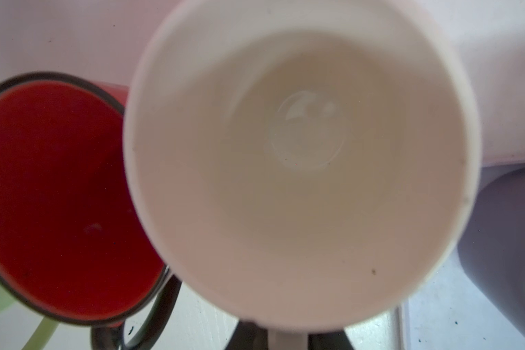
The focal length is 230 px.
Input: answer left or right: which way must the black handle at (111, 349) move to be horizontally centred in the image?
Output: Right.
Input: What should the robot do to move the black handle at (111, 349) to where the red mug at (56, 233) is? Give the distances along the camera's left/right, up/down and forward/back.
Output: Left: 3.3 cm, up: 4.3 cm, forward: 0.9 cm.
